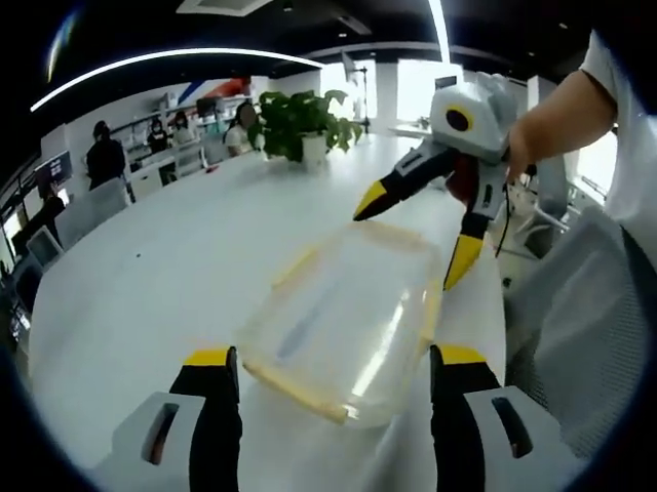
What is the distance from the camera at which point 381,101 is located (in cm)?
442.8

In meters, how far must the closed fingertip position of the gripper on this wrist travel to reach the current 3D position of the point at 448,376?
0.074

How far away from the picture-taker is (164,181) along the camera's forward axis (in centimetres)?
201.1

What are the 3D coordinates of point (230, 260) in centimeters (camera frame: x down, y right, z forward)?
(2.0, -15.3, 29.6)

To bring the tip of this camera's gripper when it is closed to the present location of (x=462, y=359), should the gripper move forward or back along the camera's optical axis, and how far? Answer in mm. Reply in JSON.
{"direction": "back", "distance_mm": 47}

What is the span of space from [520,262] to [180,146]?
4104mm

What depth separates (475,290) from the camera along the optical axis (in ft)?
0.755

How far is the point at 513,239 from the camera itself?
1.604 meters

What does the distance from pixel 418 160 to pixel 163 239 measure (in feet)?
1.583

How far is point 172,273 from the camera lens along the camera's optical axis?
0.891 ft

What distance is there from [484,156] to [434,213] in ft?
0.847

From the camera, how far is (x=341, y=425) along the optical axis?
4.86 inches

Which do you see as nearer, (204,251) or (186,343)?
(186,343)

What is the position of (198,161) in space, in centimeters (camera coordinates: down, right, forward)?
(-113.2, -179.2, 231.8)

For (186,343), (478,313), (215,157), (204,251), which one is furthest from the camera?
(215,157)

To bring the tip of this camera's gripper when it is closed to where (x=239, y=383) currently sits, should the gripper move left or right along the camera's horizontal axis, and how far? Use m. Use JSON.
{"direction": "left", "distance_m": 0.080}

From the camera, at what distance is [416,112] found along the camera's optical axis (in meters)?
4.194

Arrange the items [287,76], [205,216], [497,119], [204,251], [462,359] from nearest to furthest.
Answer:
[462,359]
[497,119]
[204,251]
[205,216]
[287,76]

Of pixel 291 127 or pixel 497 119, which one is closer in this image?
pixel 497 119

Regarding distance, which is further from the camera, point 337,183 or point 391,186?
point 337,183

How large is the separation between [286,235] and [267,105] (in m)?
0.471

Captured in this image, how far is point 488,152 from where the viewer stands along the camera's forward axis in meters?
0.146

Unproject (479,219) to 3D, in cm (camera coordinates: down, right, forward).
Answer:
(-2.3, 12.3, 15.3)

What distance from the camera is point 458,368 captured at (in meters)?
0.071

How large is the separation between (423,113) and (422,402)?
18.264ft

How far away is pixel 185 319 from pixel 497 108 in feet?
1.289

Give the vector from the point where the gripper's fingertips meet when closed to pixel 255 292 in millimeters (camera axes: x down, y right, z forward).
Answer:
(4, -92, 120)
